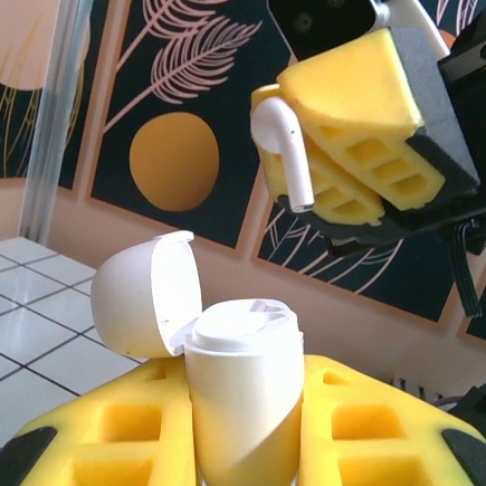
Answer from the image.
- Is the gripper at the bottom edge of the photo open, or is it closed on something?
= The gripper at the bottom edge is closed on an object.
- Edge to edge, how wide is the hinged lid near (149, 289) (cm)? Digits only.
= 2.2
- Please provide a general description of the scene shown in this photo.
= A pair of yellow gripper fingers in the foreground holds an open white case, while a second yellow and black gripper at the upper right holds a white stemmed earbud. Behind them are a white tiled surface and a dark patterned backdrop with leaf designs and golden round shapes.
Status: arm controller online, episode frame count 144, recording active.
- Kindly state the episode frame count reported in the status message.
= The reported episode frame count is 144 frames.
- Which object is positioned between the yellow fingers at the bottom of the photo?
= An open white case is between the yellow fingers at the bottom of the photo.
